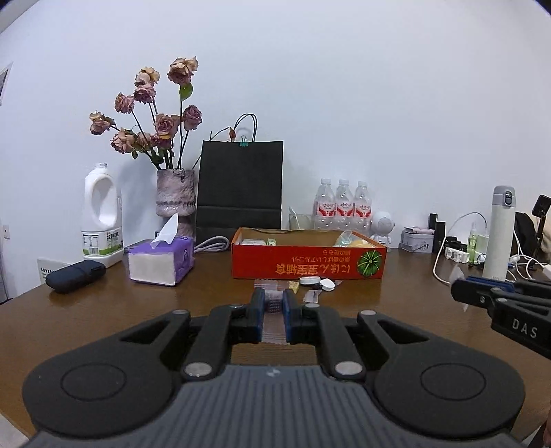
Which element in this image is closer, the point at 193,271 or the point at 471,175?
the point at 193,271

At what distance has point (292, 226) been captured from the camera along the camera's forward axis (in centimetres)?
82.9

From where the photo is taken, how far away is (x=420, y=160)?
2.665 feet

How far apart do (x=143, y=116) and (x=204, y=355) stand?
1.00 meters

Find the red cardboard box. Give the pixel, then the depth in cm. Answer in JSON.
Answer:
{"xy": [307, 265], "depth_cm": 50.5}

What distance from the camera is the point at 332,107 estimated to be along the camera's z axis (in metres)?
0.80

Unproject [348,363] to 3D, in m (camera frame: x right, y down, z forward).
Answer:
(0.020, 0.036, 0.061)

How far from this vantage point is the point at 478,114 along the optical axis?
2.516ft

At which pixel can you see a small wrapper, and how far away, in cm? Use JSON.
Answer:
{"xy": [312, 296], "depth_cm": 41.9}

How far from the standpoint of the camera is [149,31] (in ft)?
2.46

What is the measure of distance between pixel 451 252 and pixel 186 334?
848 mm

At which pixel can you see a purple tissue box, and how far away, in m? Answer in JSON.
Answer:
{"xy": [160, 260], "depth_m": 0.426}

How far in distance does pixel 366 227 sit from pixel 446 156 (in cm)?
45.5

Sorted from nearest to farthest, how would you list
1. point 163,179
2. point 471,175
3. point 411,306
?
point 411,306, point 163,179, point 471,175

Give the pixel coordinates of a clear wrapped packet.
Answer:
[272, 310]

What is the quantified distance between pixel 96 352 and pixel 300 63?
967 millimetres

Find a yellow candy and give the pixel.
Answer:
(293, 285)

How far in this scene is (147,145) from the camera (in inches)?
27.20

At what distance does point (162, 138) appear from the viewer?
0.62m

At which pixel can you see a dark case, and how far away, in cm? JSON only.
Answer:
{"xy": [74, 272], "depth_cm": 37.2}

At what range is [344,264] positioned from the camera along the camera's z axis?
510 millimetres

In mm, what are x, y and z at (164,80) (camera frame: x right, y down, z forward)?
(-419, -568, 788)

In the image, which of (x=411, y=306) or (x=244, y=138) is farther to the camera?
(x=244, y=138)
